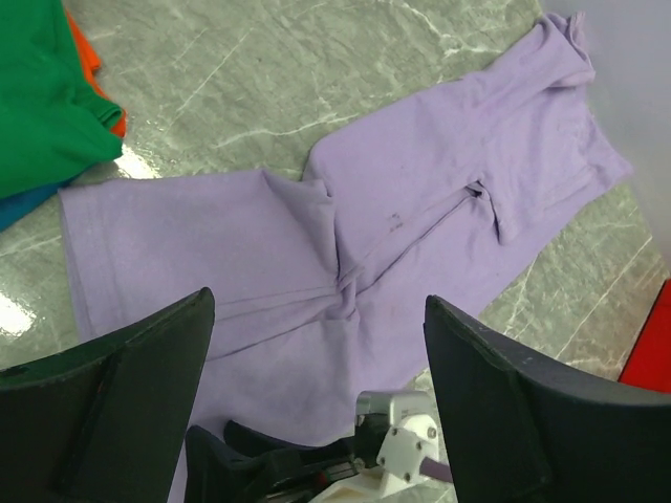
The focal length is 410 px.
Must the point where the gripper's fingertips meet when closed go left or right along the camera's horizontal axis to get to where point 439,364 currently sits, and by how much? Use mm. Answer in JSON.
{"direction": "right", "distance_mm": 39}

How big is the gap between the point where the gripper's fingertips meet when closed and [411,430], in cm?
9.1

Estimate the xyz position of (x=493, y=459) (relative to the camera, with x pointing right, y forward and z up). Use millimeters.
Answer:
(33, 85, -43)

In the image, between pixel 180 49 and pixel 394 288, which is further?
pixel 394 288

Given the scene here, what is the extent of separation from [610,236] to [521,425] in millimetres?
622

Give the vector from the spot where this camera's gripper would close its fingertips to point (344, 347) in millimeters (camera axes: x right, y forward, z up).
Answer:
(15, 221, -66)

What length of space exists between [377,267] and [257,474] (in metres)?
0.216

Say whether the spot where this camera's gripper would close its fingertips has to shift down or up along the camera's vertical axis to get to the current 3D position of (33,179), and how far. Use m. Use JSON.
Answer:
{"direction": "up", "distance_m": 0.055}

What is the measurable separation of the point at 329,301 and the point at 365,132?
0.153 metres

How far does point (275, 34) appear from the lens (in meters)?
0.320

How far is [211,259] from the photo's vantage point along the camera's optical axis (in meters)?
0.308

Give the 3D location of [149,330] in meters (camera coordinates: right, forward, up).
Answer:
(-0.047, 0.103, -0.019)

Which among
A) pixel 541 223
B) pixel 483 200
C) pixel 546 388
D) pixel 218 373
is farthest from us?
pixel 541 223

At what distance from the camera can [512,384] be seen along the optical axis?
76mm

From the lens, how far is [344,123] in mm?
355

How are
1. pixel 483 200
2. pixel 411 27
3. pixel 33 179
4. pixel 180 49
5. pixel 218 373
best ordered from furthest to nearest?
pixel 483 200, pixel 411 27, pixel 218 373, pixel 180 49, pixel 33 179

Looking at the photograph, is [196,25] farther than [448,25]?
No

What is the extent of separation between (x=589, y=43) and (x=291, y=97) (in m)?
0.381

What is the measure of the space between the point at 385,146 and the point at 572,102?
29.9 centimetres

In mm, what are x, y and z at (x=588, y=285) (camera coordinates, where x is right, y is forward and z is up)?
(350, 559, -43)

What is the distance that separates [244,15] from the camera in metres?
0.307

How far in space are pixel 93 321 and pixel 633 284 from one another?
709 millimetres

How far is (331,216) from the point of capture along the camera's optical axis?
35.5cm

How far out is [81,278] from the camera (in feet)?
0.878

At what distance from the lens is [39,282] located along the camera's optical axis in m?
0.256

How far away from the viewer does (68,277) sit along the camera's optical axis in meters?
0.264

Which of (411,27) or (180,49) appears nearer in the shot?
(180,49)
